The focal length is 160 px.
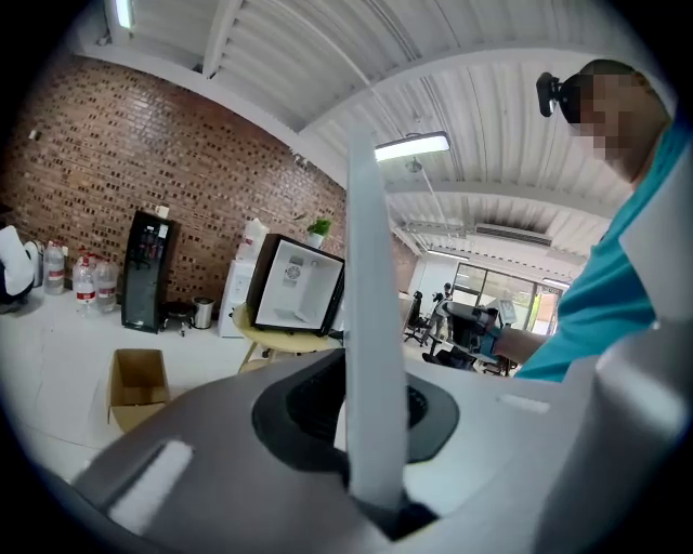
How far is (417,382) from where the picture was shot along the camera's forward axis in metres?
0.063

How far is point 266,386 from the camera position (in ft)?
0.198

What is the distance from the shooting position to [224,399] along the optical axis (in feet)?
0.157

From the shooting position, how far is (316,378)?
0.242 feet

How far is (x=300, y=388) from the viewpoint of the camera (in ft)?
0.213

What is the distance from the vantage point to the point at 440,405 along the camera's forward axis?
0.049 meters

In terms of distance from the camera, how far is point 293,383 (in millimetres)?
65

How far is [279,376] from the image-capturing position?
0.070 meters

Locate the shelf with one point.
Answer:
(375,324)
